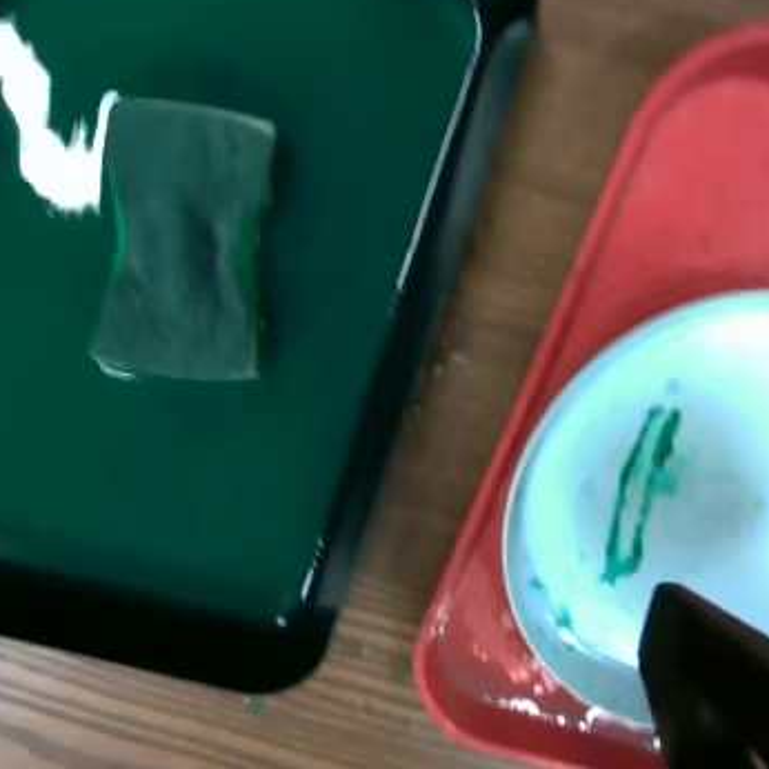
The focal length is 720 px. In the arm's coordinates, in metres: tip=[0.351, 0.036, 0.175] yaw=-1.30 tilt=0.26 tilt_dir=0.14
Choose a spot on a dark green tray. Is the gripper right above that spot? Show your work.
Dark green tray: pixel (138, 512)
Going straight down, the gripper lands at: (296, 364)
Gap right in the image ≈ -0.062 m
Gap up in the image ≈ -0.060 m
Image right, in the arm's axes = (cos(yaw), sin(yaw)) = (cos(-1.30), sin(-1.30)) = (0.267, -0.964)
Image up, in the arm's axes = (-sin(yaw), cos(yaw)) = (0.964, 0.267)
Move = gap right · image right + gap up · image up = -0.062 · (0.267, -0.964) + (-0.060) · (0.964, 0.267) = (-0.074, 0.044) m
Goal = tip + move = (0.351, 0.036) + (-0.074, 0.044) = (0.277, 0.080) m
Distance to move = √((-0.074)² + 0.044²) = 0.086 m
Lined up (within 0.02 m)? 0.086 ≥ 0.02, so no
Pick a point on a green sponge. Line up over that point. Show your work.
Green sponge: pixel (187, 150)
Going straight down, the gripper lands at: (296, 364)
Gap right in the image ≈ -0.035 m
Gap up in the image ≈ 0.075 m
Image right, in the arm's axes = (cos(yaw), sin(yaw)) = (cos(-1.30), sin(-1.30)) = (0.267, -0.964)
Image up, in the arm's axes = (-sin(yaw), cos(yaw)) = (0.964, 0.267)
Move = gap right · image right + gap up · image up = -0.035 · (0.267, -0.964) + 0.075 · (0.964, 0.267) = (0.063, 0.054) m
Goal = tip + move = (0.351, 0.036) + (0.063, 0.054) = (0.414, 0.090) m
Distance to move = √(0.063² + 0.054²) = 0.083 m
Lined up before the move (within 0.02 m)? 0.083 ≥ 0.02, so no
